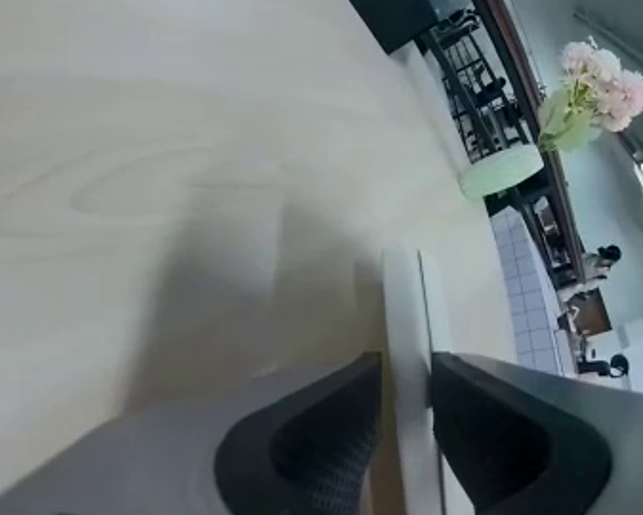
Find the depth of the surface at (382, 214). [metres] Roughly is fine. 0.20 metres
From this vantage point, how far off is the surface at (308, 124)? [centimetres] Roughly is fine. 16 centimetres
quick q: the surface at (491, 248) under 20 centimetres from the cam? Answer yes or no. No
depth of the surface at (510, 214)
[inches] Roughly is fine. 38 inches
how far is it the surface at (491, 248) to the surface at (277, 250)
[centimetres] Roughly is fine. 40 centimetres
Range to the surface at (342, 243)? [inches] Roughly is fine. 6 inches
